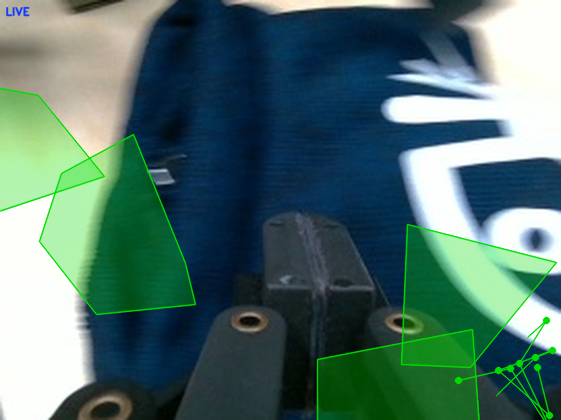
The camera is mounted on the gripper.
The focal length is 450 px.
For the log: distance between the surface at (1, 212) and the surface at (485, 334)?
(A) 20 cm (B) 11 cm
A

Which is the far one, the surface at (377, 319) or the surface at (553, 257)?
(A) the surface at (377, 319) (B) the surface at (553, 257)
B

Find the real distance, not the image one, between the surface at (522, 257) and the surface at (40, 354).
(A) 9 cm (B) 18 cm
B

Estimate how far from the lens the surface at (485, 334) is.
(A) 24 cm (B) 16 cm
B

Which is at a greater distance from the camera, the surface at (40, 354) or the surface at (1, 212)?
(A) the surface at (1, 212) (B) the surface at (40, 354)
A

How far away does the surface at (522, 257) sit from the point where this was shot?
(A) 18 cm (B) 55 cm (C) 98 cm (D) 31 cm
A

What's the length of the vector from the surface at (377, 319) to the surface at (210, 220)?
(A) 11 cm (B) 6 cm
A

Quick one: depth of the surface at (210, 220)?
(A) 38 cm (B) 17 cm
B

